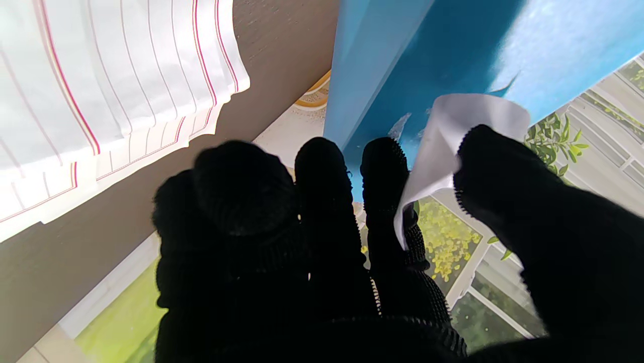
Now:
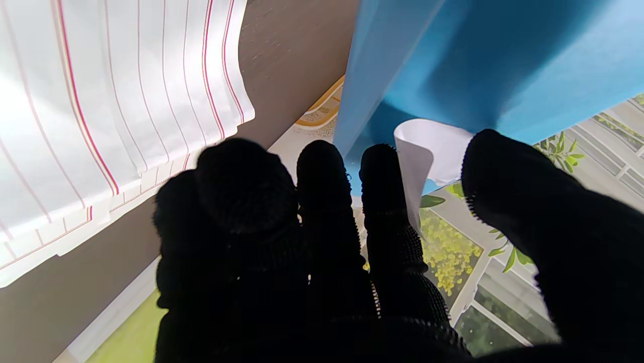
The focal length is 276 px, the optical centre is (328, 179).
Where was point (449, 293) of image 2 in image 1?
[446, 279]
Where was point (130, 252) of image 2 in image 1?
[122, 227]
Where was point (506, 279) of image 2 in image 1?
[504, 266]
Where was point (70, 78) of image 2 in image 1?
[44, 18]
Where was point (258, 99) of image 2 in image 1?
[254, 72]
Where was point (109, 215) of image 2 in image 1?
[97, 183]
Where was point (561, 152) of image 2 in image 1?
[565, 141]
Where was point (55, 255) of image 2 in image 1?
[39, 222]
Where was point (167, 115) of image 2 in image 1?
[154, 73]
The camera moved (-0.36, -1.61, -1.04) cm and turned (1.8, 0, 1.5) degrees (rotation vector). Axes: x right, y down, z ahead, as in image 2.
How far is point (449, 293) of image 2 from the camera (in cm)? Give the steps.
In image 1: (446, 279)
Lens distortion: small
Corrected for the turn = (446, 279) rotated by (-1.8, 0, -1.5) degrees = (450, 286)
Shift in y = 286 − 293 = -7 px, too small to triangulate
Estimated depth ≈ 44.9 cm
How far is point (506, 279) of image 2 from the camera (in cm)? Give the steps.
In image 1: (504, 266)
Lens distortion: small
Corrected for the turn = (504, 266) rotated by (-1.8, 0, -1.5) degrees = (508, 271)
Shift in y = 271 − 279 = -8 px, too small to triangulate
Estimated depth ≈ 45.8 cm
